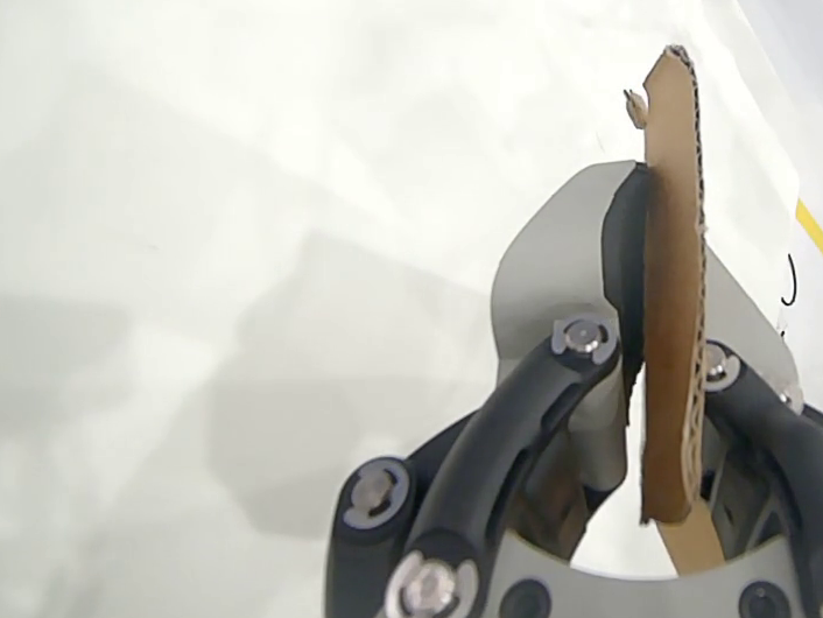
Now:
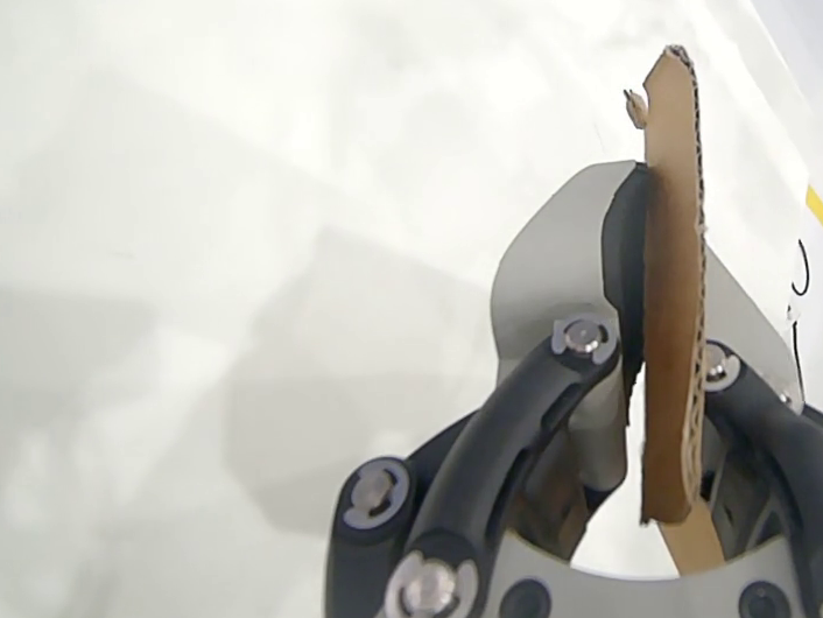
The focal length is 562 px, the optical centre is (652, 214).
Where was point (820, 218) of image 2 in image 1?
[808, 231]
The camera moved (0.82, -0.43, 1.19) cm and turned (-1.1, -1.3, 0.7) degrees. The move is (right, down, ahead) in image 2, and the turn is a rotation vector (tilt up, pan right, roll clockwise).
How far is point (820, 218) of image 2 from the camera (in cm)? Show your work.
Match in image 1: (808, 231)
Lens distortion: small
Corrected for the turn = (808, 231) rotated by (1.1, 1.3, -0.7) degrees = (822, 218)
Disparity in x = 822 − 820 = 2 px, too small to triangulate
Estimated depth ≈ 213.1 cm
